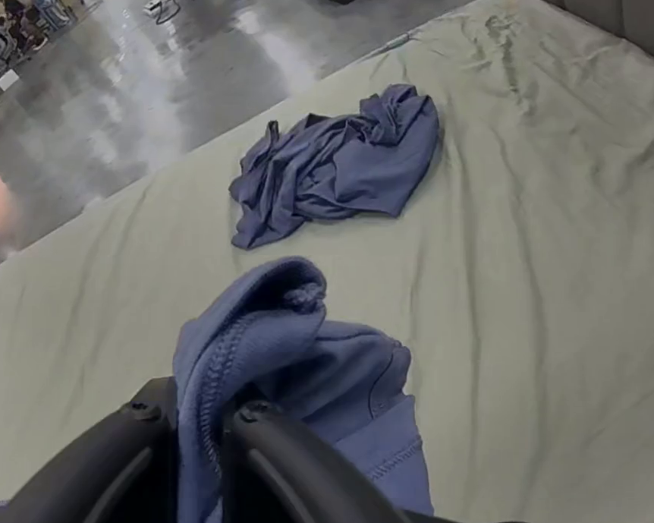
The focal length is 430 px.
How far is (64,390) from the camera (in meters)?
0.579

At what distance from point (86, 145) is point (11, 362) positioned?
76.96 inches

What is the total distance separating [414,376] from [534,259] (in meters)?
0.196

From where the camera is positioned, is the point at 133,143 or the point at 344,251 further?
the point at 133,143

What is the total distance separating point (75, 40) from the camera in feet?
13.513

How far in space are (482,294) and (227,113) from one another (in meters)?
1.615

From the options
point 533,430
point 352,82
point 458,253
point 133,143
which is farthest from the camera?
point 133,143

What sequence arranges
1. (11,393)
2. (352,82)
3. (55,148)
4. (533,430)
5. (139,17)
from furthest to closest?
(139,17), (55,148), (352,82), (11,393), (533,430)

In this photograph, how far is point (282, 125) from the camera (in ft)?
2.648

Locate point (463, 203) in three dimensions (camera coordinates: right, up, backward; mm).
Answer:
(188, 73, -574)

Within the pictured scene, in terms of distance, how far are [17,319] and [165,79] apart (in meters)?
2.040

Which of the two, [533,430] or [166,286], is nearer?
[533,430]

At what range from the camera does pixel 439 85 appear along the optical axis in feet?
2.387

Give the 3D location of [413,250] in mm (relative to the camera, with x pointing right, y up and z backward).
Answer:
(112, 13, -559)

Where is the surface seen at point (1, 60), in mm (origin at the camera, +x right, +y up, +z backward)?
(-4514, 2866, -4418)

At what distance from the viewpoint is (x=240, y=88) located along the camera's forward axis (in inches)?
75.26

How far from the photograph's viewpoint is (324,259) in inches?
23.38

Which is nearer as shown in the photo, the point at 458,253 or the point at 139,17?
the point at 458,253

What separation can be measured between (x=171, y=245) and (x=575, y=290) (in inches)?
24.00

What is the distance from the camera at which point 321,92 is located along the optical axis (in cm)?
85.0

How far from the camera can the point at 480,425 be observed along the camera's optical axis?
414mm

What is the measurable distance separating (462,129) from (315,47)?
4.966 feet

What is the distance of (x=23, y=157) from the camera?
2.497 m
